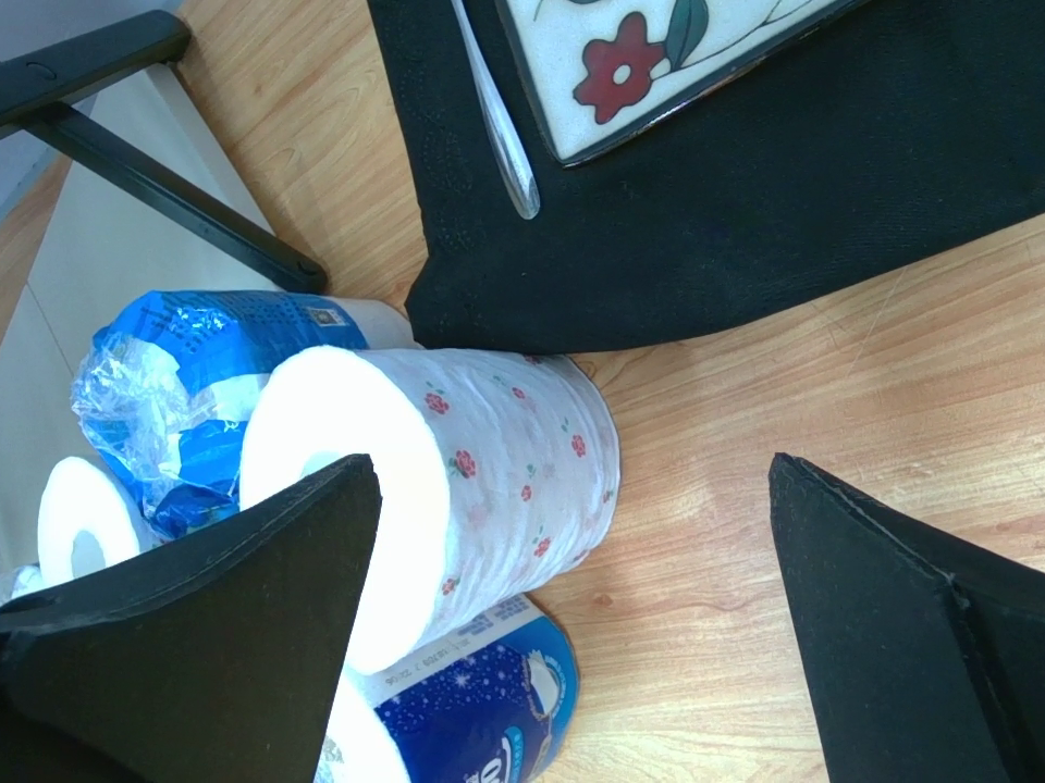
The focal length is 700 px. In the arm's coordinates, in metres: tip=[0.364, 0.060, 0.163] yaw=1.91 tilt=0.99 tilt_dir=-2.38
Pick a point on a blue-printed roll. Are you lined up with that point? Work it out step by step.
Blue-printed roll: at (458, 718)
Spot straight below the gripper: (776, 426)
Gap right in the picture ≈ -0.093 m
Gap up in the picture ≈ -0.105 m
Picture right, in the arm's axes = (cos(yaw), sin(yaw)) = (cos(1.91), sin(1.91)) = (-0.333, 0.943)
Picture up, in the arm's axes = (-sin(yaw), cos(yaw)) = (-0.943, -0.333)
Move = gap right × picture right + gap up × picture up = -0.093 × (-0.333, 0.943) + (-0.105) × (-0.943, -0.333) = (0.130, -0.053) m
Target = tip + move = (0.364, 0.060) + (0.130, -0.053) = (0.494, 0.007) m
Distance to move = √(0.130² + (-0.053)²) = 0.140 m
Lined up (within 0.02 m)? 0.140 ≥ 0.02, so no
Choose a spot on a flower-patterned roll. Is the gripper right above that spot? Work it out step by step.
Flower-patterned roll: at (458, 473)
Spot straight below the gripper: (776, 426)
Gap right in the picture ≈ -0.068 m
Gap up in the picture ≈ -0.010 m
Picture right, in the arm's axes = (cos(yaw), sin(yaw)) = (cos(1.91), sin(1.91)) = (-0.333, 0.943)
Picture up, in the arm's axes = (-sin(yaw), cos(yaw)) = (-0.943, -0.333)
Move = gap right × picture right + gap up × picture up = -0.068 × (-0.333, 0.943) + (-0.010) × (-0.943, -0.333) = (0.032, -0.061) m
Target = tip + move = (0.364, 0.060) + (0.032, -0.061) = (0.396, -0.001) m
Distance to move = √(0.032² + (-0.061)²) = 0.069 m
Lined up (within 0.02 m)? 0.069 ≥ 0.02, so no
